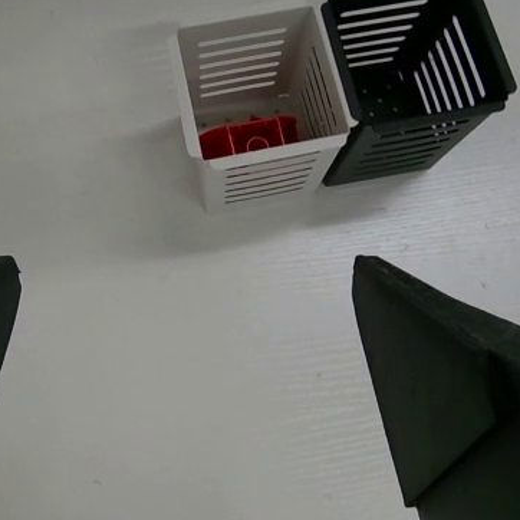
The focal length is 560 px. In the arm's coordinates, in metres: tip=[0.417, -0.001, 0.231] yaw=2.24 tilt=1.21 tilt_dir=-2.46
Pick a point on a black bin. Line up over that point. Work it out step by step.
Black bin: at (421, 61)
Where the gripper would land: (203, 340)
Offset right in the image ~ 0.142 m
Offset up in the image ~ 0.172 m
Image right, in the arm's axes = (cos(yaw), sin(yaw)) = (cos(2.24), sin(2.24)) = (-0.620, 0.784)
Image up, in the arm's axes = (-sin(yaw), cos(yaw)) = (-0.784, -0.620)
Move = offset right * image right + offset up * image up = 0.142 * (-0.620, 0.784) + 0.172 * (-0.784, -0.620) = (-0.223, 0.005) m
Goal = tip + move = (0.417, -0.001) + (-0.223, 0.005) = (0.194, 0.004) m
Length of the move = sqrt((-0.223)**2 + 0.005**2) = 0.223 m
Lined up to begin with (within 0.02 m)? 0.223 >= 0.02, so no
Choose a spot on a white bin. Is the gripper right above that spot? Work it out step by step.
White bin: at (262, 62)
Where the gripper would land: (203, 340)
Offset right in the image ~ 0.038 m
Offset up in the image ~ 0.161 m
Image right, in the arm's axes = (cos(yaw), sin(yaw)) = (cos(2.24), sin(2.24)) = (-0.620, 0.784)
Image up, in the arm's axes = (-sin(yaw), cos(yaw)) = (-0.784, -0.620)
Move = offset right * image right + offset up * image up = 0.038 * (-0.620, 0.784) + 0.161 * (-0.784, -0.620) = (-0.150, -0.070) m
Goal = tip + move = (0.417, -0.001) + (-0.150, -0.070) = (0.267, -0.071) m
Length of the move = sqrt((-0.150)**2 + (-0.070)**2) = 0.166 m
Lined up (within 0.02 m)? 0.166 >= 0.02, so no
